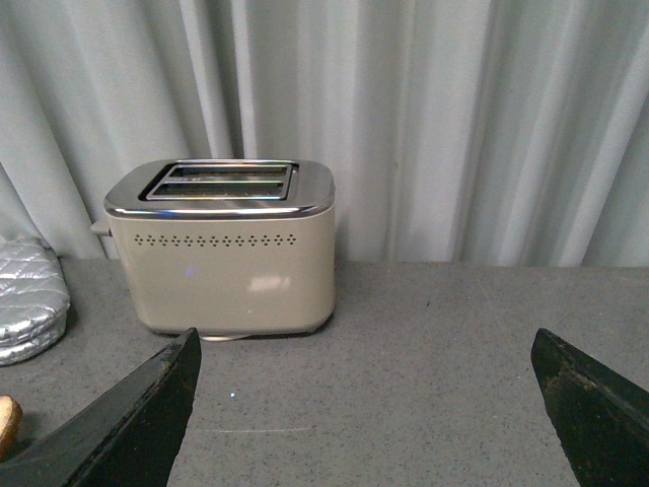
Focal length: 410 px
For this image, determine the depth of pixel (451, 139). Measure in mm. Approx. 566 millimeters
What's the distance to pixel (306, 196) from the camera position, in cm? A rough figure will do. Approx. 43 centimeters
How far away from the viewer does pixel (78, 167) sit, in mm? Approx. 622 millimeters
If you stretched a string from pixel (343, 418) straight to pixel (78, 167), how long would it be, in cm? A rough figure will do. Approx. 54 centimeters
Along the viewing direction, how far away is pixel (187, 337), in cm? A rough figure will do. Approx. 9 centimeters
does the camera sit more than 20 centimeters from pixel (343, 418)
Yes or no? Yes
